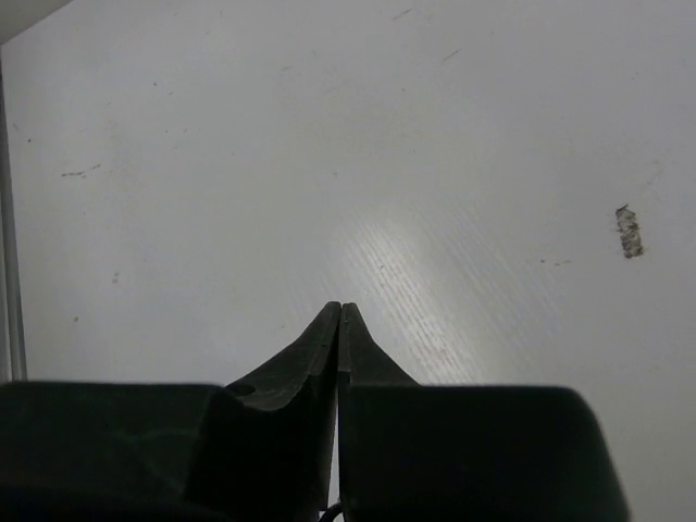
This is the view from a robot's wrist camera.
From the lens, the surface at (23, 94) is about 17 inches away.
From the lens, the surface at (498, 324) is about 9 inches away.
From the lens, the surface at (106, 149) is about 15 inches away.
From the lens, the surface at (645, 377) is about 8 inches away.
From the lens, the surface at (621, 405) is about 8 inches away.
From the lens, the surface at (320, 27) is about 14 inches away.
